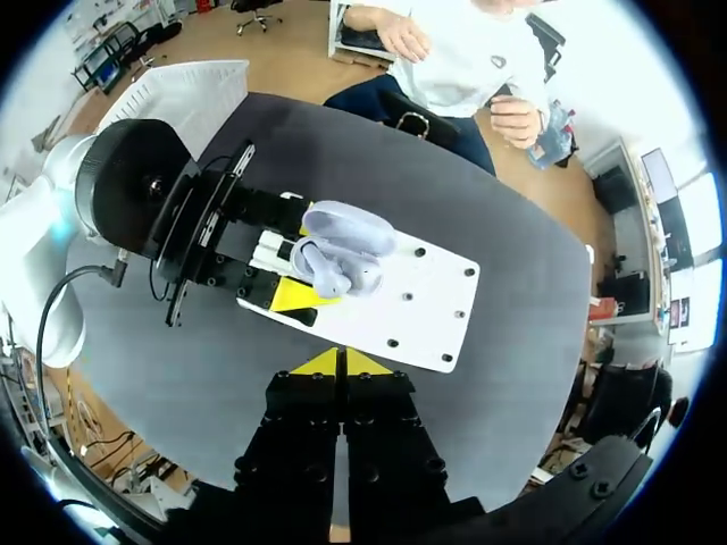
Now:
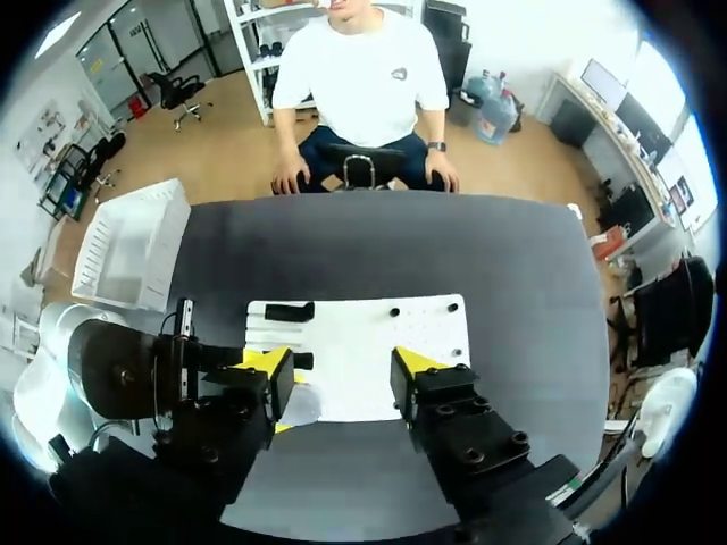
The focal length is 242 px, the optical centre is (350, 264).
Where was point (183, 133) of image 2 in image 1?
[243, 38]
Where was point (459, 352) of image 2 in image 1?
[461, 315]
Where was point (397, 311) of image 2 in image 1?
[422, 252]
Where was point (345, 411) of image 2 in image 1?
[340, 332]
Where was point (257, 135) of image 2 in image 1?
[318, 63]
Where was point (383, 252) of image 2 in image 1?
[425, 198]
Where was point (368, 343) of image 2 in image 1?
[386, 272]
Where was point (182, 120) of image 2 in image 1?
[246, 26]
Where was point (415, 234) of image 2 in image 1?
[457, 196]
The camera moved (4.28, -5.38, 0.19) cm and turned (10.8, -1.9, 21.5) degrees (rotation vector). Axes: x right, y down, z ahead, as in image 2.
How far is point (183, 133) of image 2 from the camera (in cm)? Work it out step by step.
In image 1: (243, 38)
Lens distortion: too large to triangulate
Depth by eye ≈ 180.9 cm
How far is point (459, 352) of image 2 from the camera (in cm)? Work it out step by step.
In image 1: (461, 315)
Lens distortion: too large to triangulate
Depth by eye ≈ 27.4 cm
